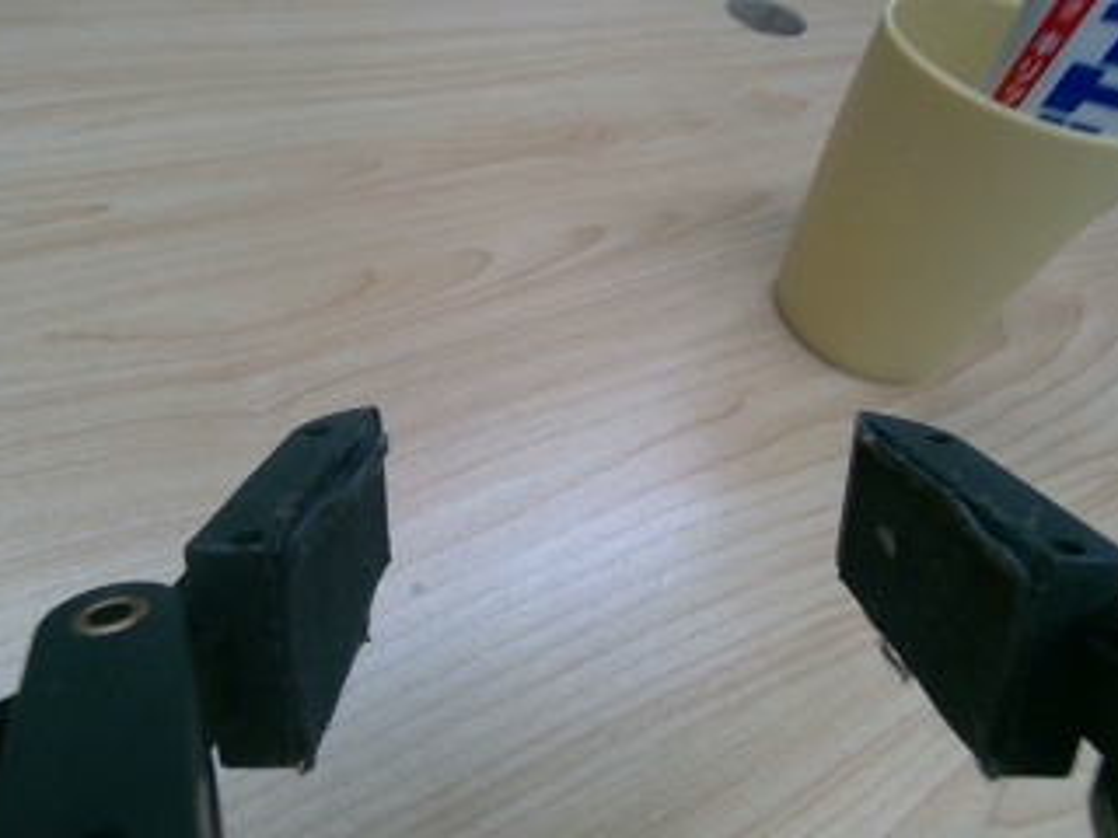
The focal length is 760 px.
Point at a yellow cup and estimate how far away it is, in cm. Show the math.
Pixel: (959, 186)
Edges: (837, 122), (1037, 269)
Span in the image = √((1037 - 837)² + (269 - 122)²) = 248 px
Real span ≈ 7.3 cm
Depth = focal length × real span / span in the image = 760 × 7.3 / 248 = 22.4 cm
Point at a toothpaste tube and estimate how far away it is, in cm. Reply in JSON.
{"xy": [1109, 64], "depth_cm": 18.6}
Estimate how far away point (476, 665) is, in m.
0.18
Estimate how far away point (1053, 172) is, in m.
0.19
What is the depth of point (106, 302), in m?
0.23
